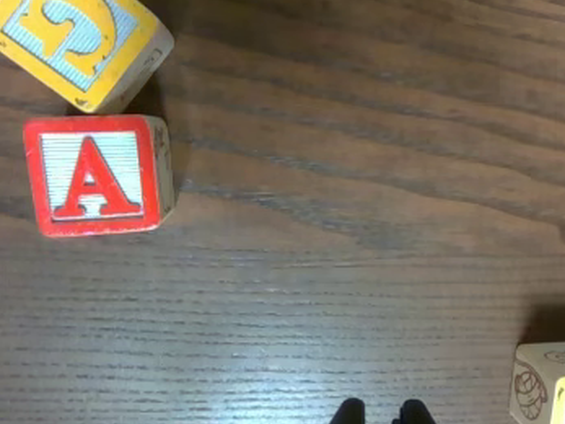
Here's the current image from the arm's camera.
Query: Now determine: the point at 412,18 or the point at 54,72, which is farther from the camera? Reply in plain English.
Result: The point at 412,18 is the farther one.
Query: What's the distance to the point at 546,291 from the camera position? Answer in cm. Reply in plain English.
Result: About 19.1 centimetres.
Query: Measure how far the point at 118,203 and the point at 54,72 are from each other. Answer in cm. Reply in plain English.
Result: Roughly 3.5 centimetres in a straight line.
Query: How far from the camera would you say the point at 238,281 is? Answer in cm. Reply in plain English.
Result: Roughly 18.4 centimetres from the viewpoint.
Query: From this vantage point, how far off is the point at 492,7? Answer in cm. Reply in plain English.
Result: 17.5 centimetres or so.
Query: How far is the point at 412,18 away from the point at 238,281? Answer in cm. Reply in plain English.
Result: Close to 10.5 centimetres.
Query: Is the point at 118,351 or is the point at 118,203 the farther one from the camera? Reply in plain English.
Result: It's the point at 118,351.
